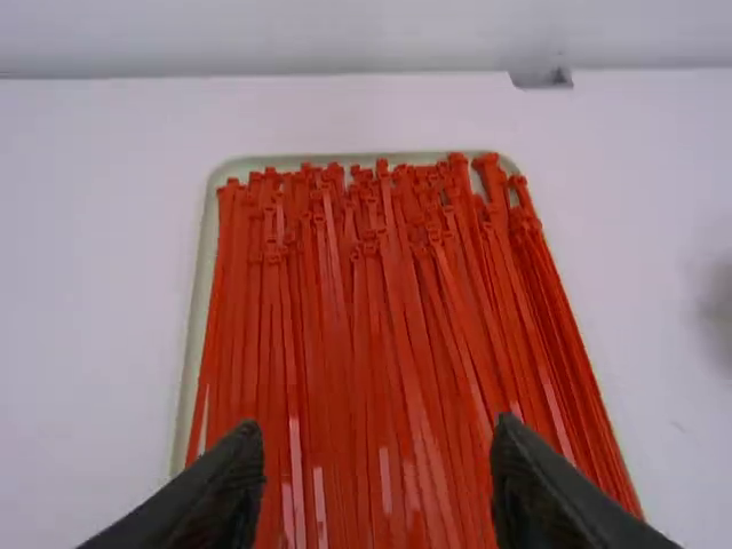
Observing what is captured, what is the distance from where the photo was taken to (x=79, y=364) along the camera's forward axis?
285 mm

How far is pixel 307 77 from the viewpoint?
45.8cm

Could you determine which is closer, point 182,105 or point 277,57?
point 182,105

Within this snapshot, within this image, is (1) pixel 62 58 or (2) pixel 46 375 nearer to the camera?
(2) pixel 46 375

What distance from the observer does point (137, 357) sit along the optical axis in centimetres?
28.8

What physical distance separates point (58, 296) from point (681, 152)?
0.548 metres

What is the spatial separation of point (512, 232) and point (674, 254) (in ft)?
0.459

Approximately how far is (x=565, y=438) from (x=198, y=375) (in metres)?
0.230

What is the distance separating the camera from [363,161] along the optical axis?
387mm

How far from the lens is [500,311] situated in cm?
30.7

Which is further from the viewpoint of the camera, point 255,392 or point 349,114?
point 349,114

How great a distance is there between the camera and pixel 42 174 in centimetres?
36.7

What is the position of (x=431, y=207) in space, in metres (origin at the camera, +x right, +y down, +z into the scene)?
(0.044, -0.056, 0.352)

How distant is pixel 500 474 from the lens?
9.0 centimetres

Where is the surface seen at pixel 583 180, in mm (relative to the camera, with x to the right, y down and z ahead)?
(188, -89, 401)

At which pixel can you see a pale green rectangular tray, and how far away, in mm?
[195,342], 293 mm

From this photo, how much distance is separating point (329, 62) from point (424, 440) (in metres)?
0.397

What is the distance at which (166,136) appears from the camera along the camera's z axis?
0.399 meters
